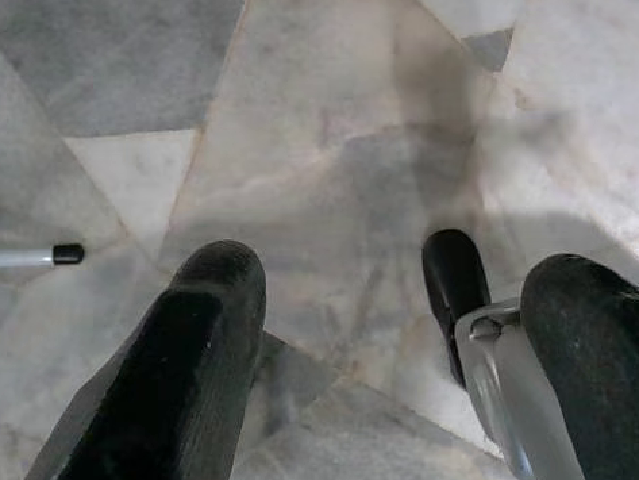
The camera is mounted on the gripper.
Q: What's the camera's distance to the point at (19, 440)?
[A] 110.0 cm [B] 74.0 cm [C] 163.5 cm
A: B
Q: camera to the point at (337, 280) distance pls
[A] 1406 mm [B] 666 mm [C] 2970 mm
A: B
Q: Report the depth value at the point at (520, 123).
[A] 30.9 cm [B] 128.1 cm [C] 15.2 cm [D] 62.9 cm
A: D
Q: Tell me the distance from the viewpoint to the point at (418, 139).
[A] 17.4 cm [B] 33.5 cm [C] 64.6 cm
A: C
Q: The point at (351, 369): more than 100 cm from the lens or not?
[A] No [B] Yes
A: A
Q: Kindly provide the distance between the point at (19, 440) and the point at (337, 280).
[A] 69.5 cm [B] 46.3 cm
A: B
